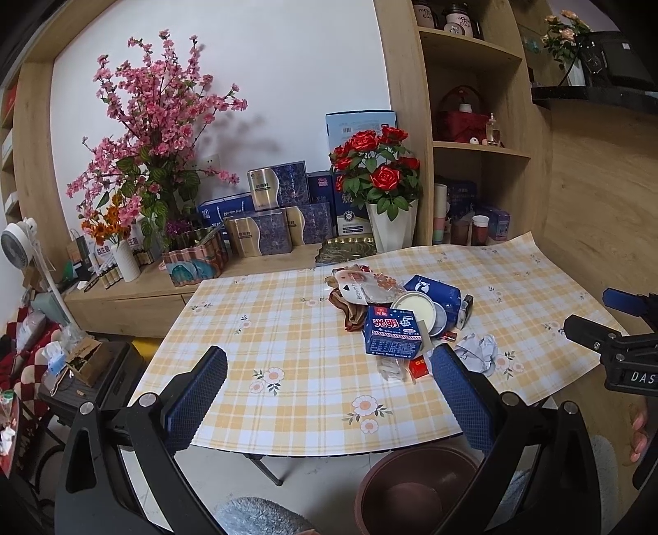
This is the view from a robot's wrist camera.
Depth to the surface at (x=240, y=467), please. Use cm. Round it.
64cm
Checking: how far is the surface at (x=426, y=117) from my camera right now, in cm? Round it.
58cm
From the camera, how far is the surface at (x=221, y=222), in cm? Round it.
102cm
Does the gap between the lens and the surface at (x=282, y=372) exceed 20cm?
yes
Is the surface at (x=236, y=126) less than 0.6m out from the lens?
no
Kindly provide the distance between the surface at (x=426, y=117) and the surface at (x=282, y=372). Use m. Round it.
0.73m
